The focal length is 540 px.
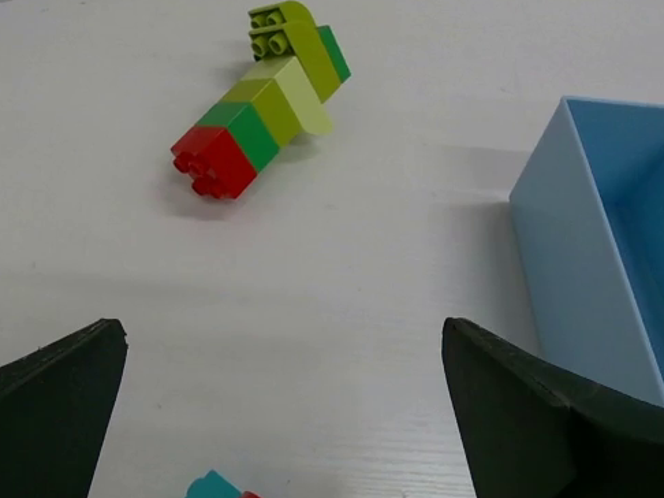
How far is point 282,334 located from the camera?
24.6 centimetres

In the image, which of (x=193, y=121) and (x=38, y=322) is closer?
(x=38, y=322)

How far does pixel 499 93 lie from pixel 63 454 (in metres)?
0.346

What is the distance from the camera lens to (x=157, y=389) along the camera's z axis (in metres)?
0.223

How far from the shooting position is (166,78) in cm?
34.5

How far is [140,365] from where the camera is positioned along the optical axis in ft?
0.748

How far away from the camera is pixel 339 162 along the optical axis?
0.316 meters

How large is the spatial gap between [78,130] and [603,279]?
11.17 inches

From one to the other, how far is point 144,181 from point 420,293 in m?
0.161

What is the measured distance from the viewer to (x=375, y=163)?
319 mm

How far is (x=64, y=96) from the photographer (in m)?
0.325

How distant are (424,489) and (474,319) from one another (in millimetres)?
86

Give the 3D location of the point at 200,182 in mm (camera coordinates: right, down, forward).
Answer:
(-68, -34, 275)

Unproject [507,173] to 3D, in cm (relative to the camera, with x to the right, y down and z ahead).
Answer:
(10.4, -4.5, 32.7)

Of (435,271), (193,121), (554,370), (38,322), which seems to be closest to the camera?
(554,370)

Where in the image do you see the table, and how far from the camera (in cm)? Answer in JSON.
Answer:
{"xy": [25, 223], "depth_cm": 26.6}

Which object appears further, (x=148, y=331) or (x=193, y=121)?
(x=193, y=121)

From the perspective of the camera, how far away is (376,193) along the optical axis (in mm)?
304
